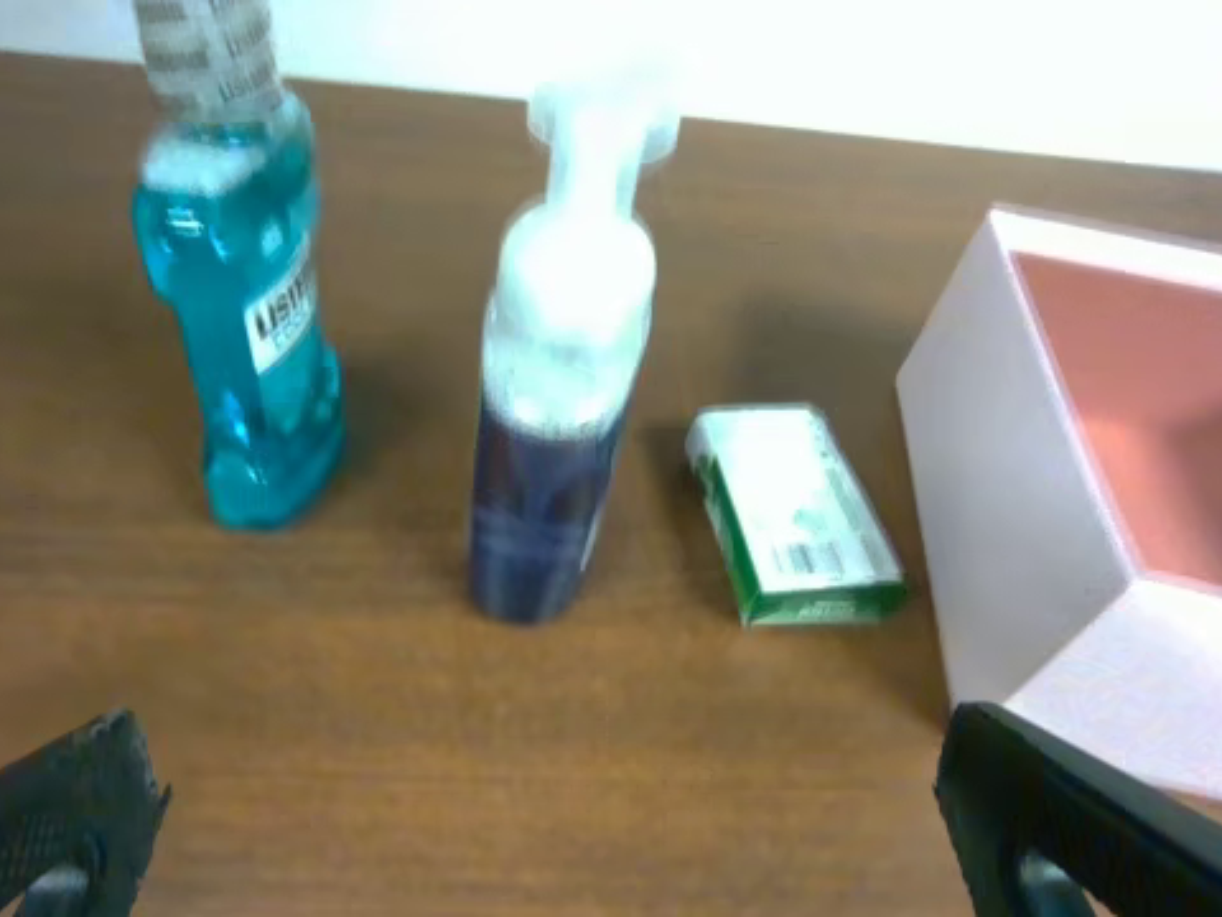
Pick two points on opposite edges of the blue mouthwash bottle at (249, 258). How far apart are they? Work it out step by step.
Real size ~ 4.5 cm
Opposite edges: (149, 270), (311, 251)
Apparent size = sqrt((311 - 149)**2 + (270 - 251)**2) = 163 px
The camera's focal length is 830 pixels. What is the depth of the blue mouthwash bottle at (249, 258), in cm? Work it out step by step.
Distance = focal length * real size / apparent size = 830 * 4.5 / 163 = 22.9 cm
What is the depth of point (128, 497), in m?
0.30
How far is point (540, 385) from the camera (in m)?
0.21
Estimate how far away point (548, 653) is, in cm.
27.5
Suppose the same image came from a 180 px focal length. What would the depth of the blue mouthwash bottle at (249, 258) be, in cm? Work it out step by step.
Distance = focal length * real size / apparent size = 180 * 4.5 / 163 = 5.0 cm
